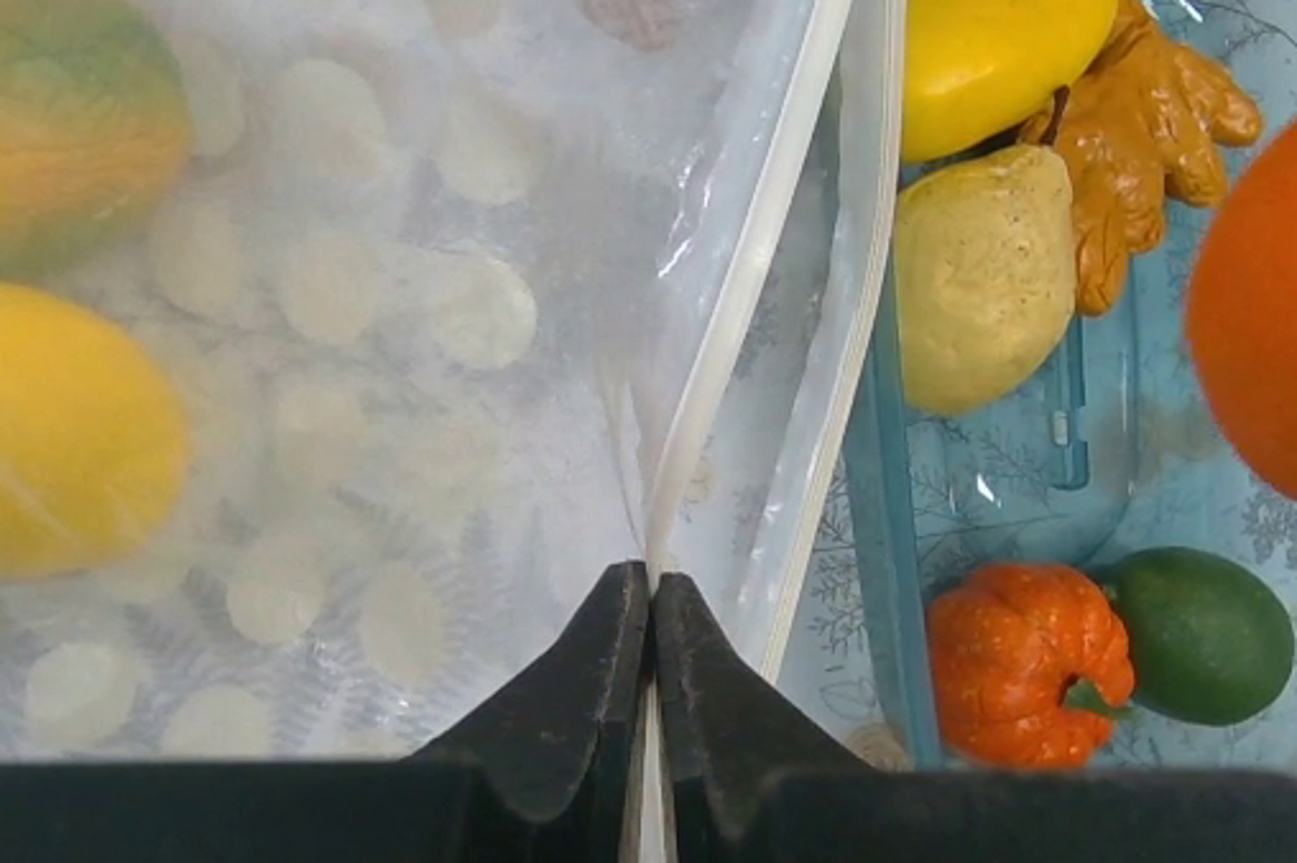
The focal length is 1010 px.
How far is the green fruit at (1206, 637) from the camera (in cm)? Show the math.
Physical size ≈ 6.8 cm
Opposite edges: (1181, 551), (1231, 723)
Size in the image = √((1231 - 1181)² + (723 - 551)²) = 179 px
Distance from the camera = focal length × physical size / size in the image = 1010 × 6.8 / 179 = 38.4 cm
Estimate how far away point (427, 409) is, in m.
0.31
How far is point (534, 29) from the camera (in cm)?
30.8
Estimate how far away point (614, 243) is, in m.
0.33
